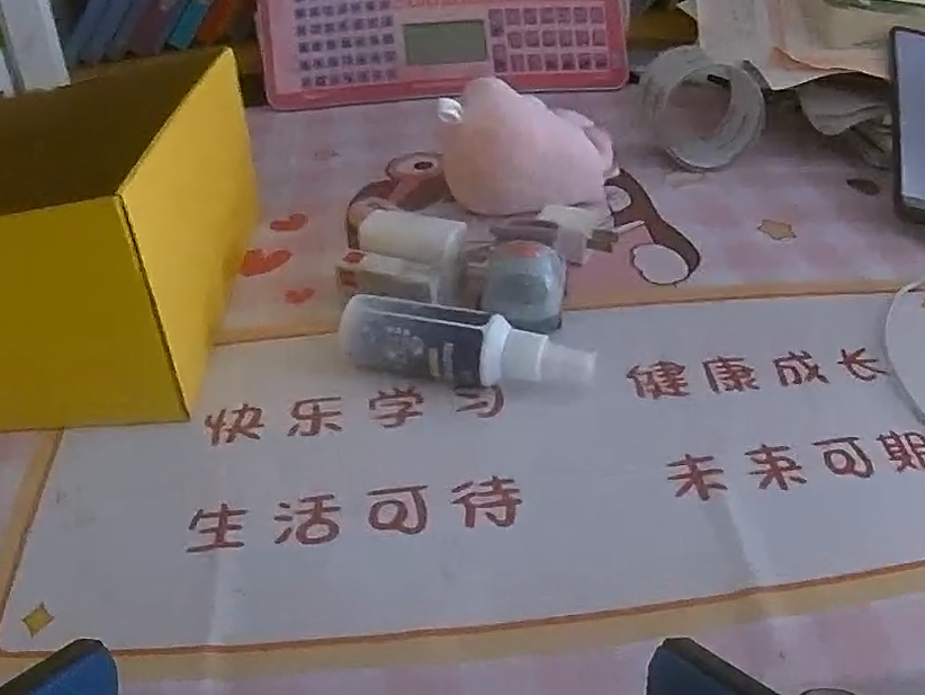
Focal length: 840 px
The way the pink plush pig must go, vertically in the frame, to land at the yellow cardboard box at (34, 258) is down.
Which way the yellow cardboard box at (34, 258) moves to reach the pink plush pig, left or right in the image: right.
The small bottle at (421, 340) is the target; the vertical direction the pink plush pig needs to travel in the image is down.
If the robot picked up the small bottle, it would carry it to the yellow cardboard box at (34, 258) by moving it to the left in the frame.
